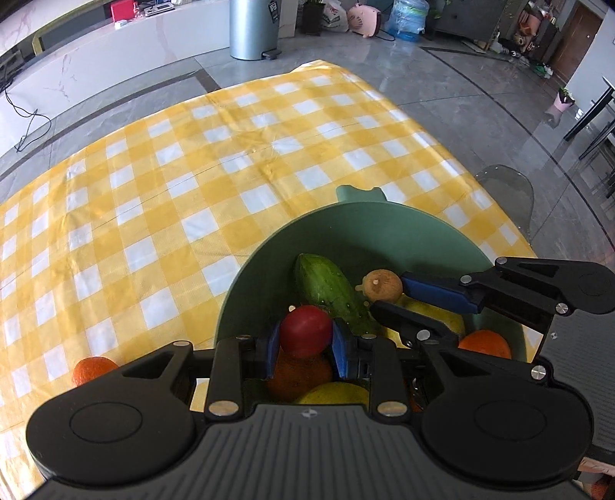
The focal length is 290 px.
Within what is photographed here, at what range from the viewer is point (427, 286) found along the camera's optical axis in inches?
6.46

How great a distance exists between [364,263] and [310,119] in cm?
21.8

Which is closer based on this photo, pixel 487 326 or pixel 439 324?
pixel 439 324

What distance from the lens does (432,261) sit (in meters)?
0.21

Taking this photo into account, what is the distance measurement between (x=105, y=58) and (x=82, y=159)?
1.21m

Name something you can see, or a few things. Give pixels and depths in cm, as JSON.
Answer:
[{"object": "small brown round fruit", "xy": [382, 285], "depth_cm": 17.5}, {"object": "loose orange", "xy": [92, 369], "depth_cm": 14.8}, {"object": "round green plastic bowl", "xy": [368, 231], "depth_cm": 20.1}, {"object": "green cucumber", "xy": [326, 292], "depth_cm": 18.0}, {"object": "small round red fruit", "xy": [306, 335], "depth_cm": 14.2}, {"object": "yellow checked tablecloth", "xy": [192, 173], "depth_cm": 27.8}]

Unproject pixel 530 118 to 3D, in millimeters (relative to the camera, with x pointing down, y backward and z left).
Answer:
(-1026, -1458, -1649)

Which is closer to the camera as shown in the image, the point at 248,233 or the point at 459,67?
the point at 248,233

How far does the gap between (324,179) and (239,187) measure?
88 mm

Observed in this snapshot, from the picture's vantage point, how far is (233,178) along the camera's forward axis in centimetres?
28.0

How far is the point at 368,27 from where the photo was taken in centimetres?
145.0

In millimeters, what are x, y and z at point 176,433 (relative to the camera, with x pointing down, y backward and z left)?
(38, -48, 28)

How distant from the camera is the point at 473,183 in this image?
32.8cm

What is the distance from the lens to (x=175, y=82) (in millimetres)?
1034

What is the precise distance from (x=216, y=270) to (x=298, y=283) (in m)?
0.09

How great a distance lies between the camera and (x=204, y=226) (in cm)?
25.2

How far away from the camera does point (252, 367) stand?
10.1 centimetres

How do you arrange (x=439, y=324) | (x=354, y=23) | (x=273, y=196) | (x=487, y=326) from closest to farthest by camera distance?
(x=439, y=324), (x=487, y=326), (x=273, y=196), (x=354, y=23)
